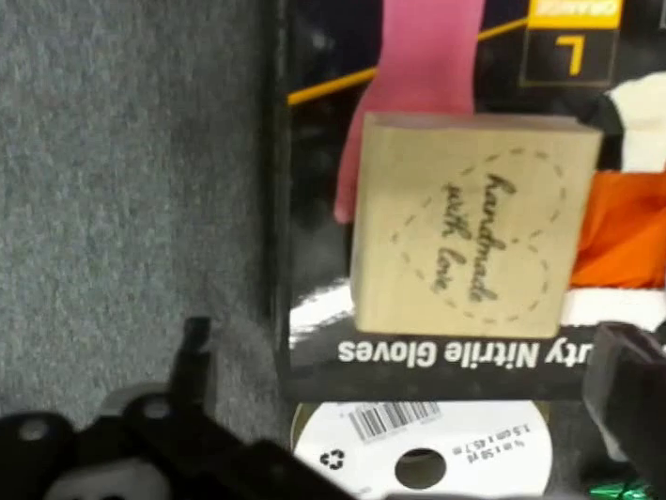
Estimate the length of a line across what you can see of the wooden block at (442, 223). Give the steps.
Real span ≈ 5.3 cm
Endpoints: (355, 220), (580, 228)
Span in pixels = sqrt((580 - 355)^2 + (228 - 220)^2) = 225 px
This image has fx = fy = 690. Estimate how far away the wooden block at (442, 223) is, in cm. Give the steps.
Distance = focal length * real span / span in pixels = 690 * 5.3 / 225 = 16.3 cm
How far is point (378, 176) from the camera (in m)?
0.160
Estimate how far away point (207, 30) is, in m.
0.224
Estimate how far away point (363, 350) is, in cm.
20.6
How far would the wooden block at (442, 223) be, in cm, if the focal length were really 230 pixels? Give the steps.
Distance = focal length * real span / span in pixels = 230 * 5.3 / 225 = 5.4 cm
